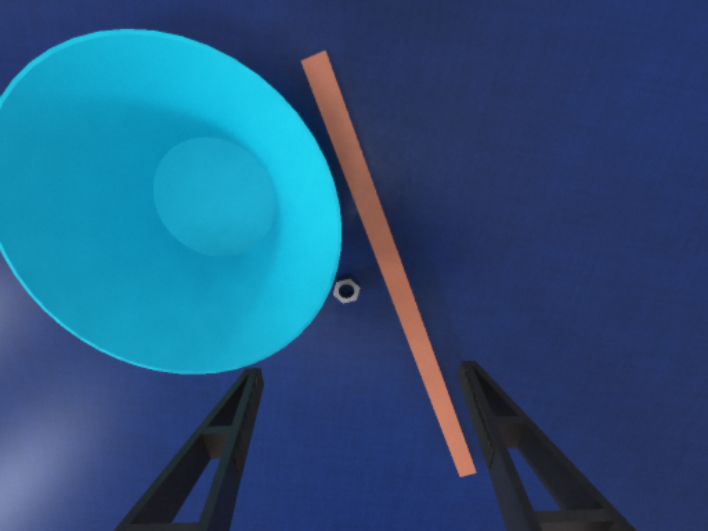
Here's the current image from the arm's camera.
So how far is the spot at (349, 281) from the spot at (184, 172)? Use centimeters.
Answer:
7.1 cm
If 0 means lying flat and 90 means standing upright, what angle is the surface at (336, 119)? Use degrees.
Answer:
0°
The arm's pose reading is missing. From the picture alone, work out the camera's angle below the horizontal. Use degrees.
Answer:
68°
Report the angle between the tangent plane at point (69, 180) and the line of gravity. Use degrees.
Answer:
32°
